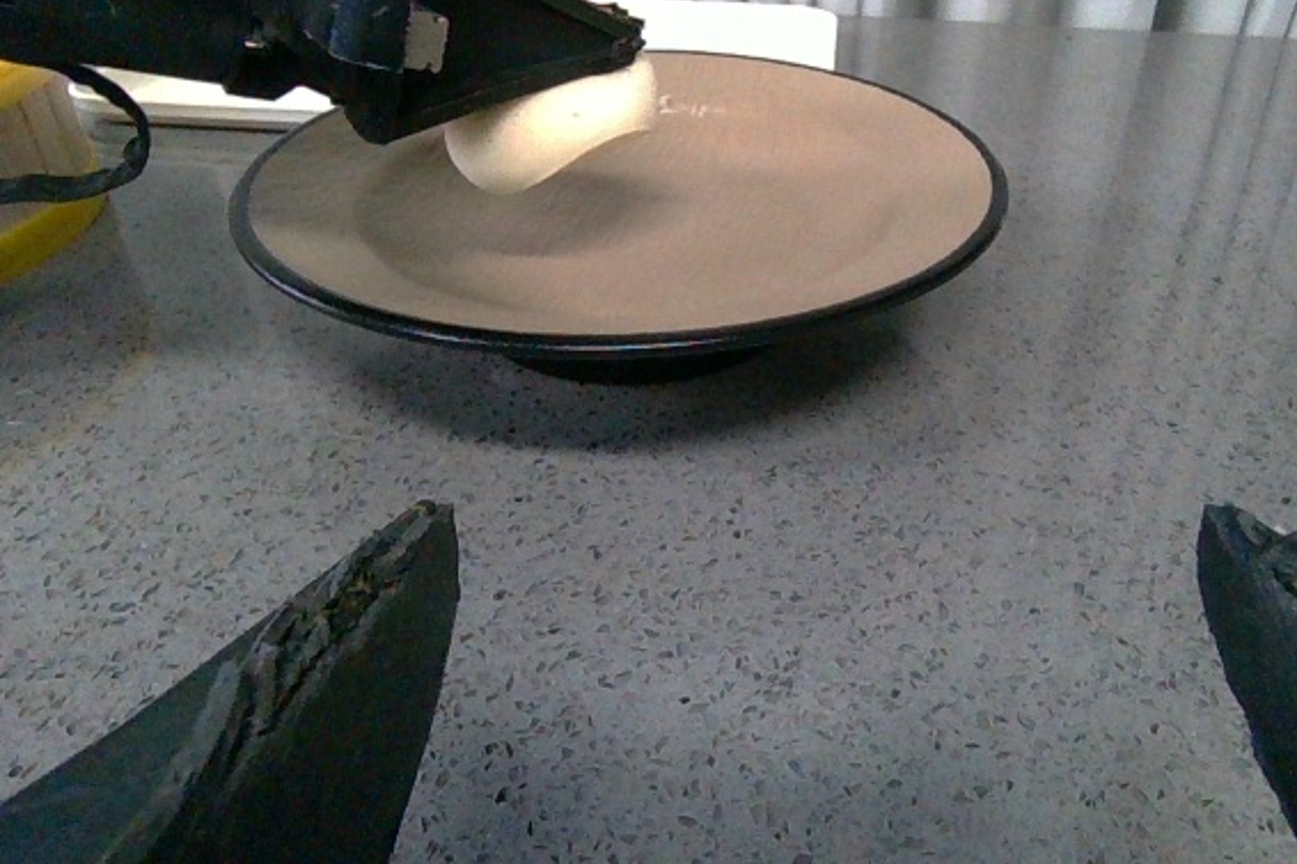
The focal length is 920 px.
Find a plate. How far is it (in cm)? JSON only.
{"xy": [791, 200], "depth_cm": 30.9}
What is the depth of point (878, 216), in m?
0.276
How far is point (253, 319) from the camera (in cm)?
28.6
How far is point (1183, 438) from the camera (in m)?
0.239
